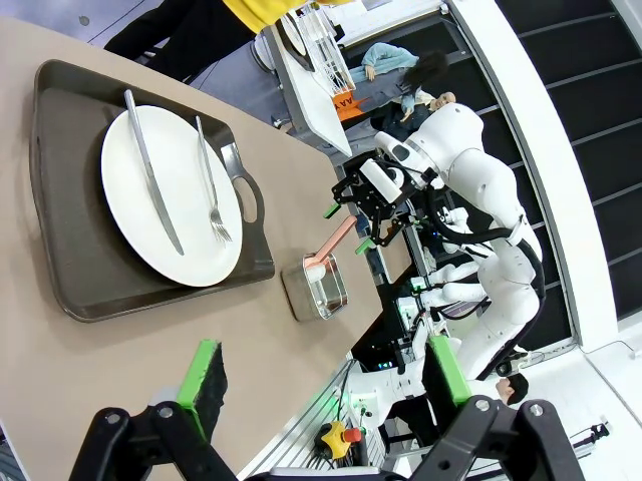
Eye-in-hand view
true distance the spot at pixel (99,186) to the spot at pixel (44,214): 8 cm
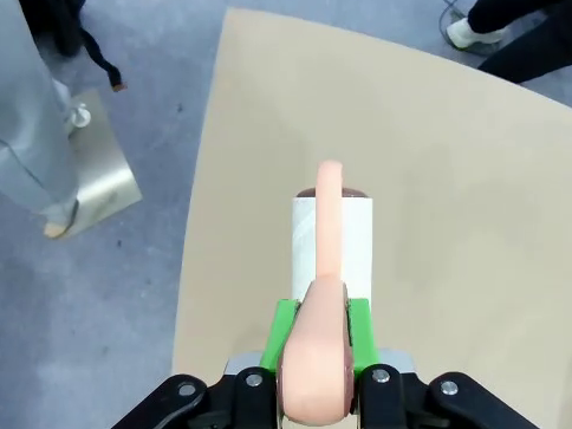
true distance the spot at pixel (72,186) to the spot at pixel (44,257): 25 cm
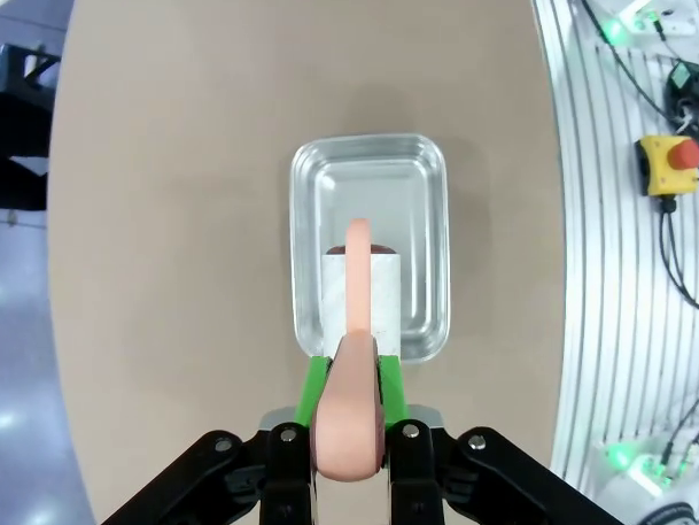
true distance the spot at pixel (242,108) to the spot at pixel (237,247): 14 cm
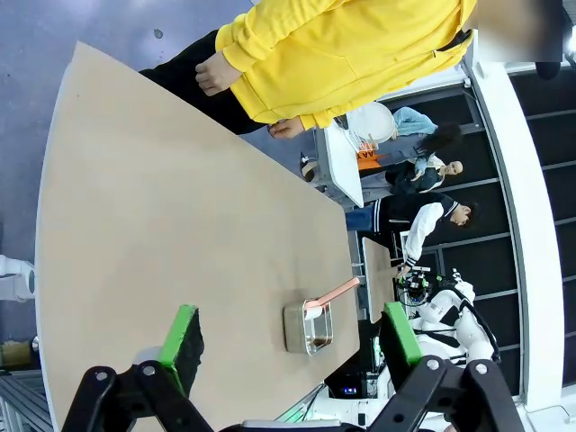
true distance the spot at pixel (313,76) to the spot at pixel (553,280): 450 cm
